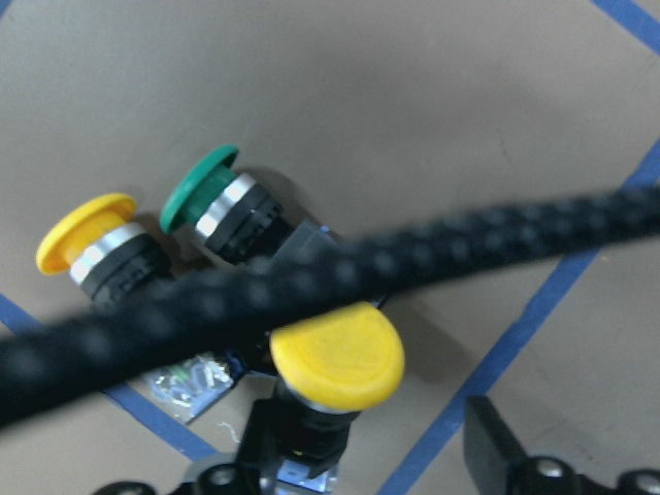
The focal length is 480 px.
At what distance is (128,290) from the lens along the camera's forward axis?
158mm

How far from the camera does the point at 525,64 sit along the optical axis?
185mm

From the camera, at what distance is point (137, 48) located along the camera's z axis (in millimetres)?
184

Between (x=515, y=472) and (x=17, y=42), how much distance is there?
224mm

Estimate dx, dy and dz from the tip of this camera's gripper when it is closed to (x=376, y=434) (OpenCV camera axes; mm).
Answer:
(6, 18, 35)

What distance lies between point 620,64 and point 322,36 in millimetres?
116

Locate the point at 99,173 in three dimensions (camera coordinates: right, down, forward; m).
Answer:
(-0.092, -0.030, 0.188)

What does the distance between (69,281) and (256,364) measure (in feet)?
0.28

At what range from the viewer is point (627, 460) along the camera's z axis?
0.644 feet

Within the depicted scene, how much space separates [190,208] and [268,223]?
2.6cm

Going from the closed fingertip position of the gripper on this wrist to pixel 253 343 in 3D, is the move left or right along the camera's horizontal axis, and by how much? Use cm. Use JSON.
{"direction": "left", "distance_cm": 4.0}

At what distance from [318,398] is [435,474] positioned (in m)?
0.10

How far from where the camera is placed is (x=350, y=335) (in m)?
0.14

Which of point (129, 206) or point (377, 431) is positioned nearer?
point (129, 206)

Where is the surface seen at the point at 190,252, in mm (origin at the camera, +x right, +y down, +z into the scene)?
(-57, 1, 190)

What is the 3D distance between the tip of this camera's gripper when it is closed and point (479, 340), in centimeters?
6.0

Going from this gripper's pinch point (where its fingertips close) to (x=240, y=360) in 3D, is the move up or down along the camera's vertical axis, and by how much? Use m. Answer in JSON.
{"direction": "up", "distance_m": 0.020}

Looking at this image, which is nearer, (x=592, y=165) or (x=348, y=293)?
(x=348, y=293)

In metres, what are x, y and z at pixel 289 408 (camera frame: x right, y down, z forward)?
(-0.013, 0.046, 0.139)

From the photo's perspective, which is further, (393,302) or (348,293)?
(393,302)

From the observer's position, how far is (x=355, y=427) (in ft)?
0.64

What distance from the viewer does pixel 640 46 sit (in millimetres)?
184

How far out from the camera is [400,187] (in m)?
0.19

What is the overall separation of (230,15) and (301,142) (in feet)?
0.18

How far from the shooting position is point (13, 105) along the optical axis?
18.6 cm
